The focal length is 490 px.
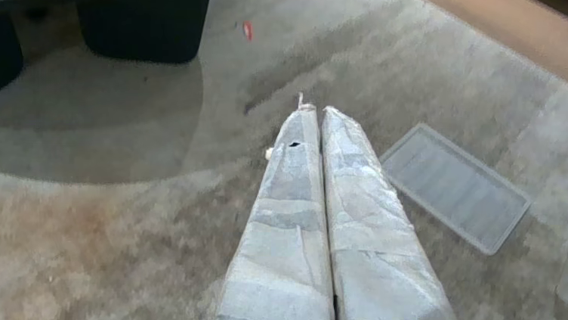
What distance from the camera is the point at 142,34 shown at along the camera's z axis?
39.48 inches

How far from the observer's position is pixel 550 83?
1.230m

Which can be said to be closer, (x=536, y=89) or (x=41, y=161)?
(x=41, y=161)

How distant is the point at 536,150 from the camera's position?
1.065 metres

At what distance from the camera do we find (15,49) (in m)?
0.936

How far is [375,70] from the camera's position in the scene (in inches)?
45.63

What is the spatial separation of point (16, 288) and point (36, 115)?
1.181 feet

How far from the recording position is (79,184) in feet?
2.782

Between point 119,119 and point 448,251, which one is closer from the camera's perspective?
point 448,251

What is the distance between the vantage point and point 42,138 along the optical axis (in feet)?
2.944

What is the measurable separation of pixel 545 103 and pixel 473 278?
1.846 ft

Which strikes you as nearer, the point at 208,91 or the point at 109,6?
the point at 109,6

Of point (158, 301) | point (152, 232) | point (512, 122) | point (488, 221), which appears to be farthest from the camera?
point (512, 122)

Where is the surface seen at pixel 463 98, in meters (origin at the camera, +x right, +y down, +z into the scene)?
(0.414, -0.142, 1.141)

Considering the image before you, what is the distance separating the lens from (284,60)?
1.136 m

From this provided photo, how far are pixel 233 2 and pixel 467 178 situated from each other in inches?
28.52

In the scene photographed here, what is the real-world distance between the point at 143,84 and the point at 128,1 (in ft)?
0.565

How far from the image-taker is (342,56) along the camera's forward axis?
117.5 centimetres

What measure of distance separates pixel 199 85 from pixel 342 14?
0.475m

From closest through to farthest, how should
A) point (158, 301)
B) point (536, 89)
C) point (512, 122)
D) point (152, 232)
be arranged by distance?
point (158, 301) → point (152, 232) → point (512, 122) → point (536, 89)

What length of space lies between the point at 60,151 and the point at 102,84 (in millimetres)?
188

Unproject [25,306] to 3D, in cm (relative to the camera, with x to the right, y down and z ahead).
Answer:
(-38.0, 21.5, 70.4)

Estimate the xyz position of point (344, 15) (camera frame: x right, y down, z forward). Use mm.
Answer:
(156, -382, 1290)
